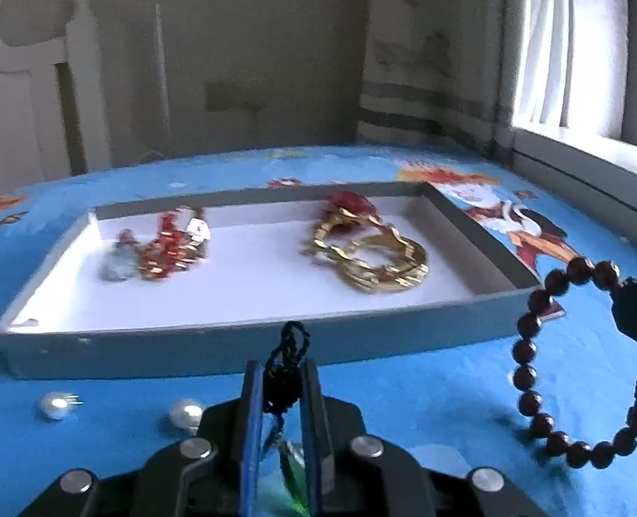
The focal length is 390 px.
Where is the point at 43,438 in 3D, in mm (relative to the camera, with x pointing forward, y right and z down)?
(132, -124, 82)

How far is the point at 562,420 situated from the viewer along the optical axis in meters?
0.150

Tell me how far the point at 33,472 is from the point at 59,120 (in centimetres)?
99.3

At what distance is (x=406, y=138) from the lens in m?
0.754

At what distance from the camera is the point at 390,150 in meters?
0.590

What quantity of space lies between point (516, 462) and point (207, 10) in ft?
3.457

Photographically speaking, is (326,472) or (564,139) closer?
(326,472)

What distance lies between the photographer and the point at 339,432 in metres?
0.086

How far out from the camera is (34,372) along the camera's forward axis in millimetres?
158

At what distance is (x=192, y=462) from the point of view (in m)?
0.067

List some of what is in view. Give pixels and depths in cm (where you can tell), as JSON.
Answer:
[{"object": "grey tray", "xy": [188, 349], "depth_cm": 16.5}, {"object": "window ledge", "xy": [633, 203]}, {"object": "blue cartoon bed sheet", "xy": [411, 399], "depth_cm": 16.8}, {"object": "gold chain", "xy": [373, 257]}]

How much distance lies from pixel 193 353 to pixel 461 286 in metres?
0.173

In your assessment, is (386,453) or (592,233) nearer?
(386,453)

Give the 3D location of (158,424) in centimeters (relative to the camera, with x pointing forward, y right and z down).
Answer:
(14.9, -6.9, 7.3)

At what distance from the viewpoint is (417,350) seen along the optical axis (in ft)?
0.633

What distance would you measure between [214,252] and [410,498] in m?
0.245

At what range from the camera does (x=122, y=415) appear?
5.95 inches

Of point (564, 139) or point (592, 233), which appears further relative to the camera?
point (564, 139)
